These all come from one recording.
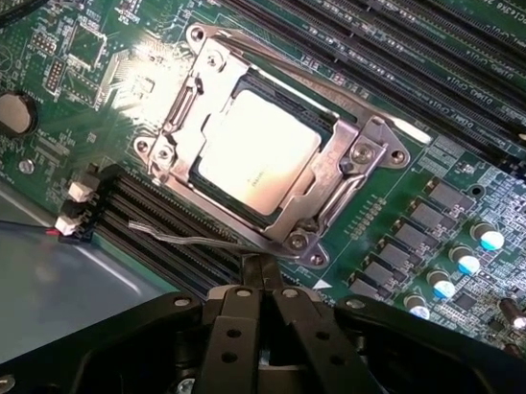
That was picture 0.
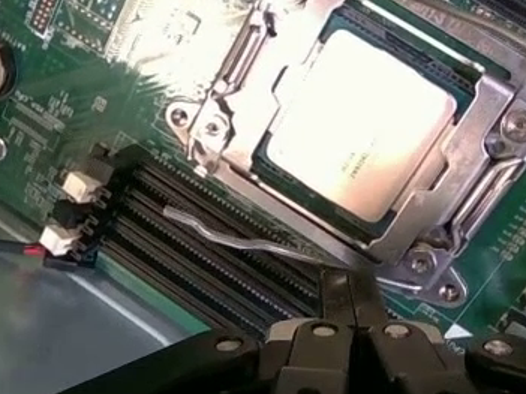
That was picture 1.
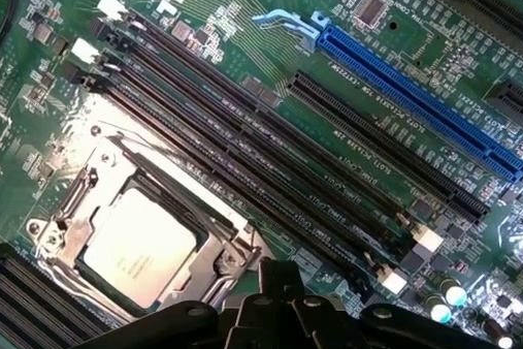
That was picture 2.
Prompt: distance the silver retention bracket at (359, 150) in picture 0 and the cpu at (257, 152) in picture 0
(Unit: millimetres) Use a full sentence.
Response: The actual distance between the silver retention bracket at (359, 150) in picture 0 and the cpu at (257, 152) in picture 0 is close to 40 millimetres.

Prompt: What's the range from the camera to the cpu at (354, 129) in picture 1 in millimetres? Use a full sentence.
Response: The z-distance from the camera to the cpu at (354, 129) in picture 1 is 158 millimetres.

